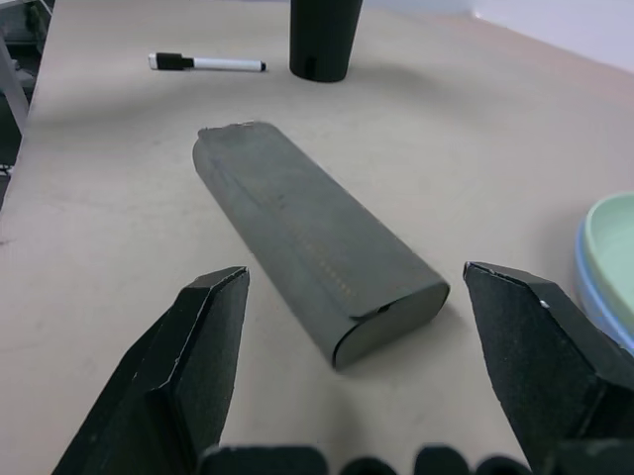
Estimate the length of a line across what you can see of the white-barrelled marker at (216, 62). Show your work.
True size ≈ 10.3 cm
Edge pixels: (148, 61), (264, 63)
Size in the image = √((264 − 148)² + (63 − 61)²) = 116 px
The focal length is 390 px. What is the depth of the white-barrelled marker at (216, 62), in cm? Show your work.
Depth = focal length × true size / size in the image = 390 × 10.3 / 116 = 34.6 cm
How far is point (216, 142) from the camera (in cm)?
21.5
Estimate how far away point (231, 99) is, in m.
0.31
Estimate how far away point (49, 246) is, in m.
0.17
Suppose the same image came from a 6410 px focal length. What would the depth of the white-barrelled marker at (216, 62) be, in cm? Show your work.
Depth = focal length × true size / size in the image = 6410 × 10.3 / 116 = 569.2 cm
